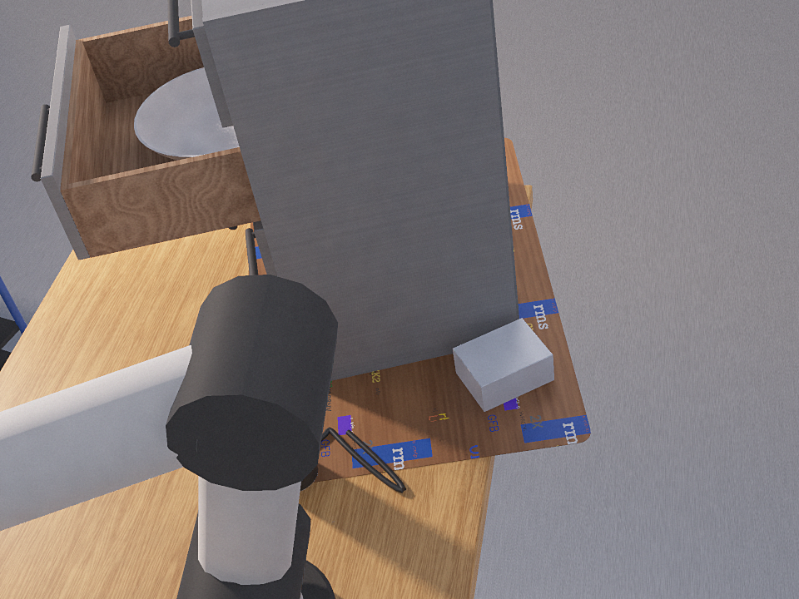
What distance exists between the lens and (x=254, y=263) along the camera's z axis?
131.6 cm

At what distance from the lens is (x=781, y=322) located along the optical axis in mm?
2365

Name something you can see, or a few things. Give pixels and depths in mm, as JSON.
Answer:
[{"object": "box", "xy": [503, 364], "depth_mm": 1169}]

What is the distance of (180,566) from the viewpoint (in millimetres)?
1088

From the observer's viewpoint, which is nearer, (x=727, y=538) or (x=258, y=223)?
(x=258, y=223)

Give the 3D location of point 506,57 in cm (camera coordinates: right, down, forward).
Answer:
(33.5, -75.7, 331.6)

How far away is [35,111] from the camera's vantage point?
3473 millimetres

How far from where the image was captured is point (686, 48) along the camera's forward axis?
321.4 cm

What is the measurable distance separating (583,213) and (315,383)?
2.085m

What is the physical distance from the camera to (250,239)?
1350 millimetres

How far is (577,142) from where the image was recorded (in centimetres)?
294.8

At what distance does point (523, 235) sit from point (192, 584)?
26.75 inches

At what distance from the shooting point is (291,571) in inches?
36.19

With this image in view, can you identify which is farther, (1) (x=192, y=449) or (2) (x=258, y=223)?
(2) (x=258, y=223)

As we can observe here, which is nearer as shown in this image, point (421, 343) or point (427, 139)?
point (427, 139)

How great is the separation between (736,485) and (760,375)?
0.298 meters

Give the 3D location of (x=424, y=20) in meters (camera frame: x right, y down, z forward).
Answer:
(0.023, -0.252, 0.955)

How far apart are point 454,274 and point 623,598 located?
1.018 metres
